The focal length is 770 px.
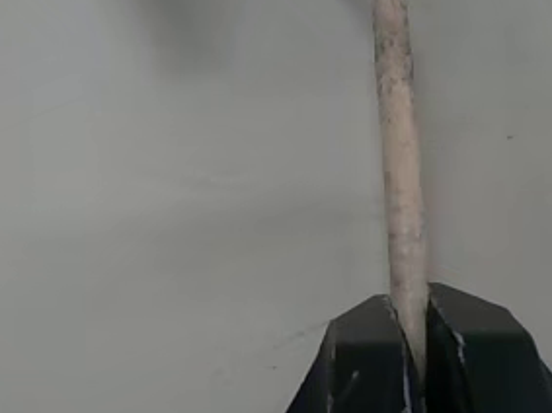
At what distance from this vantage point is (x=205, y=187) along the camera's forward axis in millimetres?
111

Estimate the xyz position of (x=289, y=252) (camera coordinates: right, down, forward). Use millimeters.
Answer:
(2, 6, 105)

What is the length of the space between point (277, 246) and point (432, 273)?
0.02 metres

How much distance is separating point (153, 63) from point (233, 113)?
1.6 cm

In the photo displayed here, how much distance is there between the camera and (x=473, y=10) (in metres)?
0.12

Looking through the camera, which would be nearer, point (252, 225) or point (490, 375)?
point (490, 375)

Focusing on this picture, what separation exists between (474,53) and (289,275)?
0.04 m

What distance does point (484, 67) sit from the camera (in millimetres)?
113

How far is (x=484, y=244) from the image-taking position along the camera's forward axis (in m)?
0.10

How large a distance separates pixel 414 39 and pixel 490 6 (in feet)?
0.04

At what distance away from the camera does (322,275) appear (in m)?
0.10

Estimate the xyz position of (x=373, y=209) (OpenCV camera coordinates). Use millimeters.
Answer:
(14, 0, 106)

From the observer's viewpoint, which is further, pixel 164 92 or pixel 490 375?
pixel 164 92

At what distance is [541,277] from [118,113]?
6.6 centimetres

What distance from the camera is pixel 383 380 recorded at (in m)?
0.07

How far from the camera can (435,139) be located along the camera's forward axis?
0.11 meters

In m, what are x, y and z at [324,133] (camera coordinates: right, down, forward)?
(0.007, -0.010, 0.111)

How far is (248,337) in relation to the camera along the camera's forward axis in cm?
10.2

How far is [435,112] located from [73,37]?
58mm

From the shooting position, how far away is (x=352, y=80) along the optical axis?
11.4 cm

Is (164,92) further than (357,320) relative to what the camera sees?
Yes

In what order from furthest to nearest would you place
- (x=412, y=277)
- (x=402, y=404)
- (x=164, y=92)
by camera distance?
1. (x=164, y=92)
2. (x=412, y=277)
3. (x=402, y=404)

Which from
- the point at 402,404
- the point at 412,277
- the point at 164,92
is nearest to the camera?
the point at 402,404
